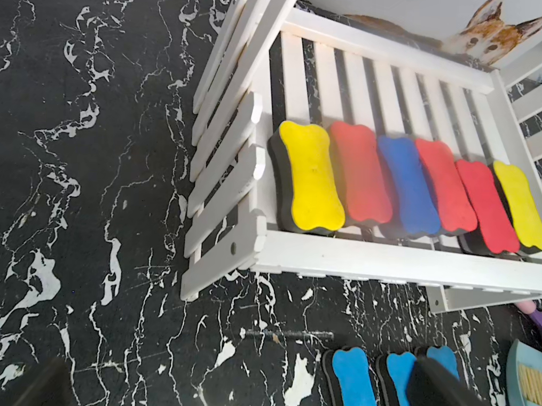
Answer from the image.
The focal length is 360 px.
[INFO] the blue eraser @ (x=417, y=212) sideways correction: Right: 12.0 cm.
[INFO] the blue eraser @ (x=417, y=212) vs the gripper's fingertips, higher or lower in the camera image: Higher.
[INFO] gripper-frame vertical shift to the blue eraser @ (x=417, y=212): Down: 4.3 cm.
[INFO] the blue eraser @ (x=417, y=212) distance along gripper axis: 14.4 cm.
